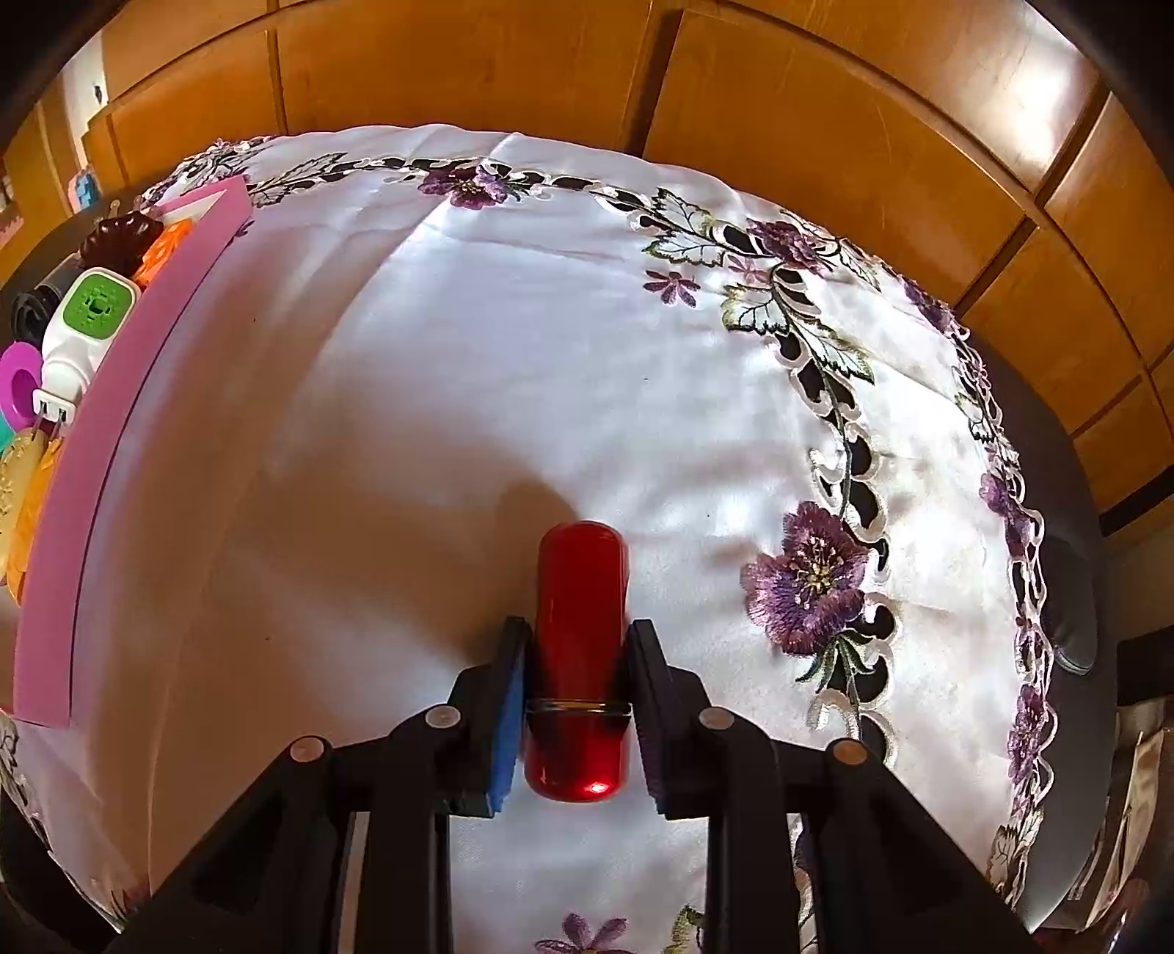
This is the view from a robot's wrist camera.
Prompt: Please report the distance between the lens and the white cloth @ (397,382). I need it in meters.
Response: Depth: 0.150 meters.

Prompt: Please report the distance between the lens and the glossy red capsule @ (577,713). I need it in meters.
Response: Depth: 0.101 meters.

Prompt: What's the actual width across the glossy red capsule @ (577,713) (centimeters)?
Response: Something like 2.1 centimeters.

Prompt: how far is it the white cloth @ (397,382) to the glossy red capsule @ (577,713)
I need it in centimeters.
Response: 12.6 centimeters or so.

